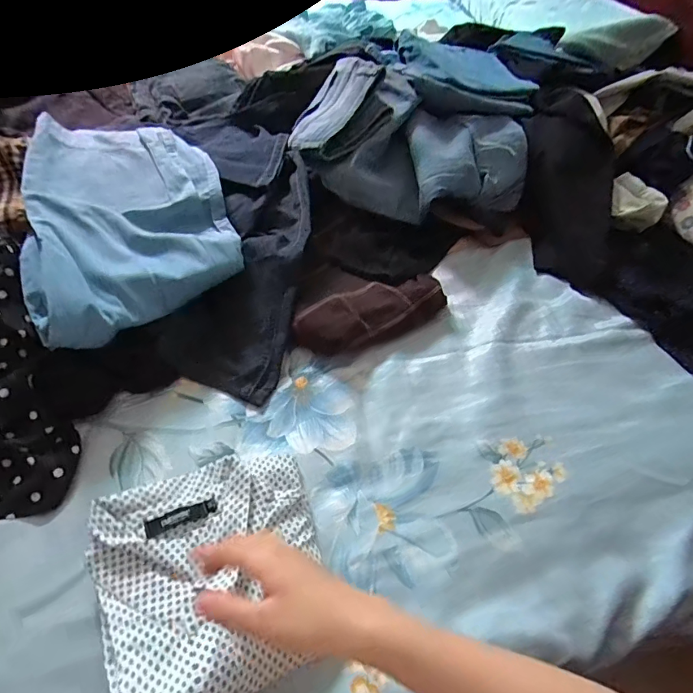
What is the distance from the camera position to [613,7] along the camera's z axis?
1.203 m

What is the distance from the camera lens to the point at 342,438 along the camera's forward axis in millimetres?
540

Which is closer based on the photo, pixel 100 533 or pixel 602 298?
pixel 100 533

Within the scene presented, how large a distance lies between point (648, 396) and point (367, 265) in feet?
1.413

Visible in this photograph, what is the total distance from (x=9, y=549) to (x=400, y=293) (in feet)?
1.731

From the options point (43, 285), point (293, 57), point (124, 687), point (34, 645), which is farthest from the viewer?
point (293, 57)

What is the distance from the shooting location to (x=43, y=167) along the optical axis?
62.7cm

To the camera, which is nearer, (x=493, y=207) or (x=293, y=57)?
(x=493, y=207)

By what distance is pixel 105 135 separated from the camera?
0.726 meters

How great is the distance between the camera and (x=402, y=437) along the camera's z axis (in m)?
0.543

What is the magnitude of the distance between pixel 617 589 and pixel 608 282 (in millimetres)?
467

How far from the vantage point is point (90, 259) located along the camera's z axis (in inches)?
21.00

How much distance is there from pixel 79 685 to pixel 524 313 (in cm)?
67.9

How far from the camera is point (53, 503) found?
46.3 cm

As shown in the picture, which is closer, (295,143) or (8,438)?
(8,438)

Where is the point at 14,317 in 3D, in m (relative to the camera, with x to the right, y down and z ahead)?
(-0.363, -0.032, 0.493)

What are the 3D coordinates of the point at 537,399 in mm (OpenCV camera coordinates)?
(251, 70, 590)

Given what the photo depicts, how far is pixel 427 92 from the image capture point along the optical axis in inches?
30.47

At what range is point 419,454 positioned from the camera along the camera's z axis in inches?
20.94

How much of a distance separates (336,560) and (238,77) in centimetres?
99.4

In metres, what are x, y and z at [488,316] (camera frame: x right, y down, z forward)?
(0.213, -0.044, 0.674)

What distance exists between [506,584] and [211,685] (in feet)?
0.950

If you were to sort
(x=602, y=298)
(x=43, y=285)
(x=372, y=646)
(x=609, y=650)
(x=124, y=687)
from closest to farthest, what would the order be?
(x=372, y=646)
(x=124, y=687)
(x=609, y=650)
(x=43, y=285)
(x=602, y=298)
